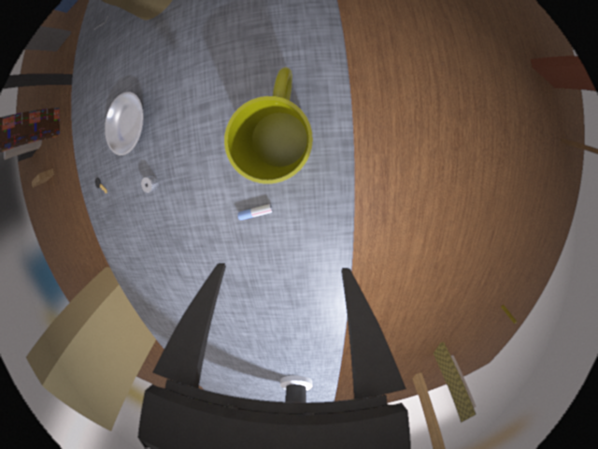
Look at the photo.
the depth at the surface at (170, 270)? Close to 30.4 centimeters.
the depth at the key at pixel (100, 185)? Close to 23.7 centimeters.
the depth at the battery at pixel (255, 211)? Close to 24.5 centimeters.
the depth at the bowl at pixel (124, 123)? Close to 19.7 centimeters.
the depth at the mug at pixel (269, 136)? Close to 21.4 centimeters.
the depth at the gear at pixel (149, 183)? Close to 22.4 centimeters.
